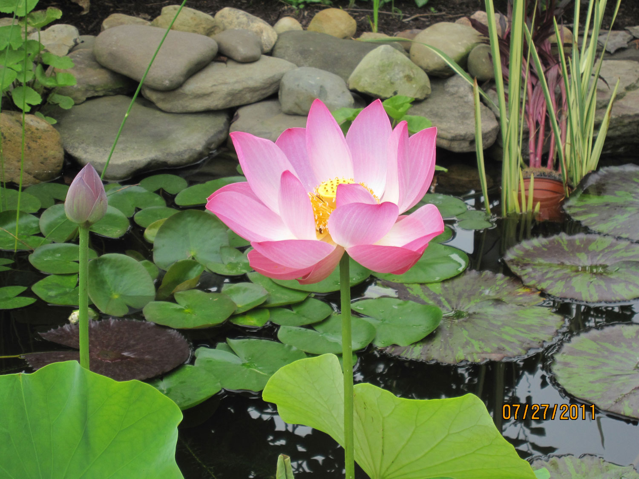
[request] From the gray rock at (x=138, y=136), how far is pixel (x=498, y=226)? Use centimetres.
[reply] I'd say 83.7 cm.
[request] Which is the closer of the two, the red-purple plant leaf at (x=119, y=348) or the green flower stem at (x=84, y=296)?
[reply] Closer: the green flower stem
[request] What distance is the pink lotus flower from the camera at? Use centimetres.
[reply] That's 67.4 cm.
